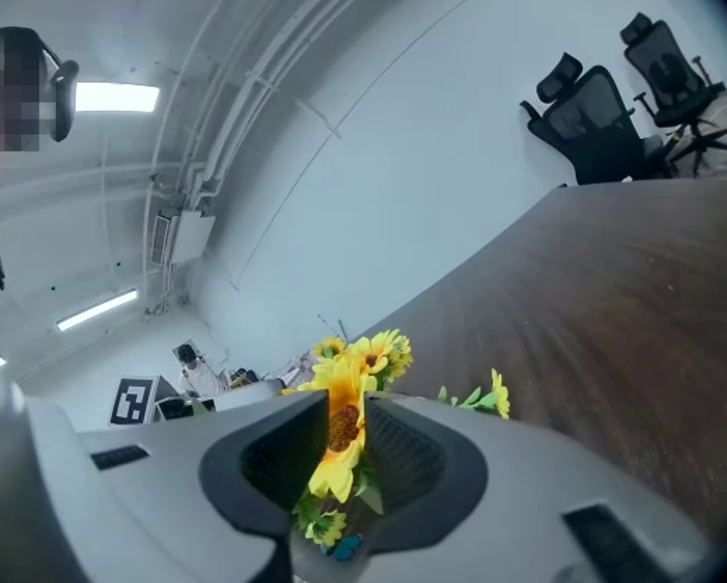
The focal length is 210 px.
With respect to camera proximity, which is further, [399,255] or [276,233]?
[276,233]

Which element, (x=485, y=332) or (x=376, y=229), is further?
(x=376, y=229)

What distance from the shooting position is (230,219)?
7.768 feet

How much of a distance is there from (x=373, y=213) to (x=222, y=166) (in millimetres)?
1549

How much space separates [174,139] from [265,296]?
7.204 ft

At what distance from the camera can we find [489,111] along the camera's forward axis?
1109 mm

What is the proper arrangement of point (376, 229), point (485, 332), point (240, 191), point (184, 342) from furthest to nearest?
point (184, 342), point (240, 191), point (376, 229), point (485, 332)

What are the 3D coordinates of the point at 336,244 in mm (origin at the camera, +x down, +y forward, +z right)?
(-450, 1980, -252)

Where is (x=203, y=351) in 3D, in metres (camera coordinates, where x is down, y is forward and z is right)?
(1.165, 3.325, -3.004)

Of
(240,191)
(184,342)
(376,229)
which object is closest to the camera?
(376,229)

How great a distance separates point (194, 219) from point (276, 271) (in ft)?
3.87

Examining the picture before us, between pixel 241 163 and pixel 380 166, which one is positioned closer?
pixel 380 166

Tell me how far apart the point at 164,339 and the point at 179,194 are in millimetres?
2739

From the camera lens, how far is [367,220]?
178.5cm

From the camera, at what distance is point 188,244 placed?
85.77 inches

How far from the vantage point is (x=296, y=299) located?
243.2cm

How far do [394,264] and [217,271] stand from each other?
8.892 feet

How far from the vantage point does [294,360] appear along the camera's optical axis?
1764 mm

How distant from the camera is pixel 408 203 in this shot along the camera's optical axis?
161.1cm

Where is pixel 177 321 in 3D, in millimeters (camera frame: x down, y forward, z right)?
(615, 3189, -3547)

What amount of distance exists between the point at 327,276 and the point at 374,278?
1.696ft

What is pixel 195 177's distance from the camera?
1.62 m

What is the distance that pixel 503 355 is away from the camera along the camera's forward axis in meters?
0.25
